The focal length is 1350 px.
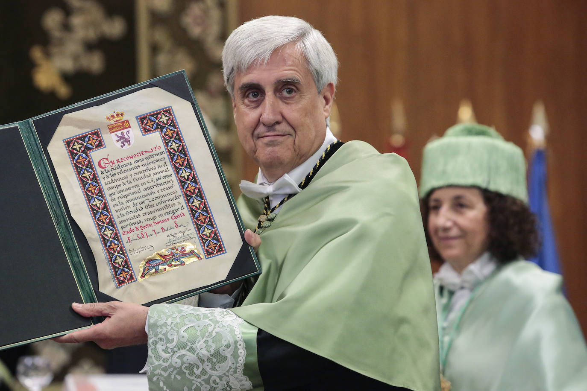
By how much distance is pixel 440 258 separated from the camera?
7.48 meters

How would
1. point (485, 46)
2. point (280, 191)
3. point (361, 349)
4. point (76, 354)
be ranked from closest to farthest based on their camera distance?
point (361, 349) < point (280, 191) < point (76, 354) < point (485, 46)

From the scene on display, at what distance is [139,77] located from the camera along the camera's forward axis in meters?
7.96

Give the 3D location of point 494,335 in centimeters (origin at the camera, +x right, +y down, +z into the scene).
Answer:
(92, 64, 619)

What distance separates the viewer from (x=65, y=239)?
3.32 metres

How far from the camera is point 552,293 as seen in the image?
6.09 metres

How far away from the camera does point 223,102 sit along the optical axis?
832 cm

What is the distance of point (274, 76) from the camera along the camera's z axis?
141 inches

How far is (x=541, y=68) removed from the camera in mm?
10055

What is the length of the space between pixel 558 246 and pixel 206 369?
24.6 ft

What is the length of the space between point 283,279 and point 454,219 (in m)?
3.53

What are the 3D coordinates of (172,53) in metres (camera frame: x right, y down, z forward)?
(-0.73, -0.86, 8.15)

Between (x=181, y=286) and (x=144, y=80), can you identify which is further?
(x=144, y=80)

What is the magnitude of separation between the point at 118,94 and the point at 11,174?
34cm

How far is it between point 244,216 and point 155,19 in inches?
163

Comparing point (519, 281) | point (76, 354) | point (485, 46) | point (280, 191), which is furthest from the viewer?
point (485, 46)

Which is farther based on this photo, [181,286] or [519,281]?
[519,281]

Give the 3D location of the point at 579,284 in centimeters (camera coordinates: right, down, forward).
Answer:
(218, 68, 1028)

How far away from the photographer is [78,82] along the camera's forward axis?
7.75 m

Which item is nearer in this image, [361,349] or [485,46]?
[361,349]

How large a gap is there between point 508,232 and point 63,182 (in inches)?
144

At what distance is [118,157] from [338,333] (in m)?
0.78

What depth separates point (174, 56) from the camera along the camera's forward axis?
8148 millimetres
